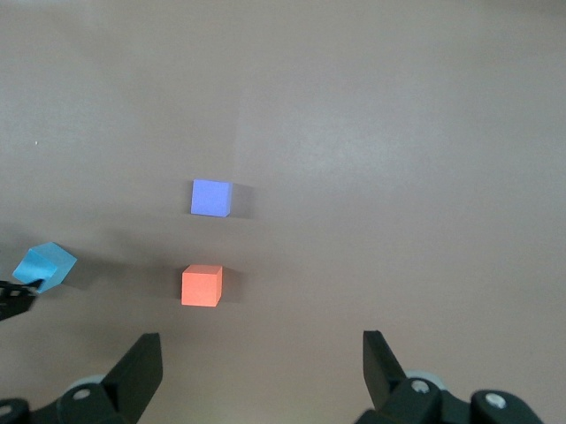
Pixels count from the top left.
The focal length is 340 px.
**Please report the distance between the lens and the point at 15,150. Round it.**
64 cm.

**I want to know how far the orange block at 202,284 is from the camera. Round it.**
Its depth is about 62 cm.

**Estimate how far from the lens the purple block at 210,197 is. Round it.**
I'd say 60 cm.

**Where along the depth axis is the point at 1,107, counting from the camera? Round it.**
63 cm or so.

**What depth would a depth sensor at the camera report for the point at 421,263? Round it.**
The depth is 67 cm.

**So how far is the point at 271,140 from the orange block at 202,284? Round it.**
The distance is about 29 cm.

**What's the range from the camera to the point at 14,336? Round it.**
Roughly 69 cm.

